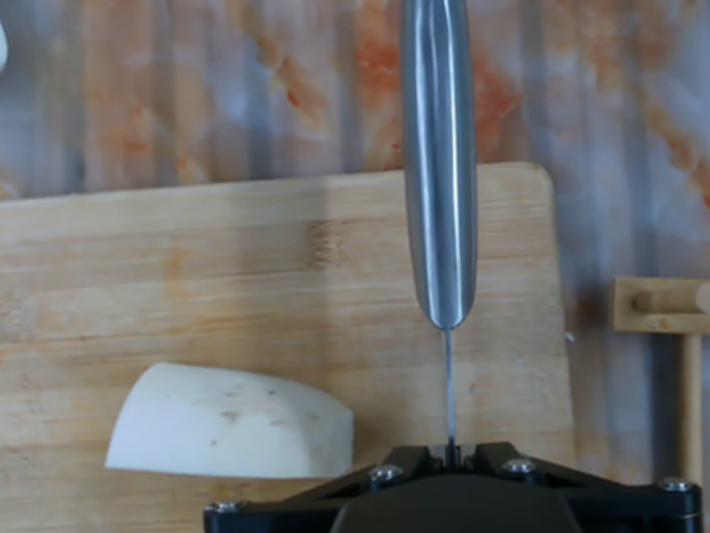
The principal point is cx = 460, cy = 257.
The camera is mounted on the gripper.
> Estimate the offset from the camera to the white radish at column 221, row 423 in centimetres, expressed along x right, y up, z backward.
-8.4, -5.8, -27.1
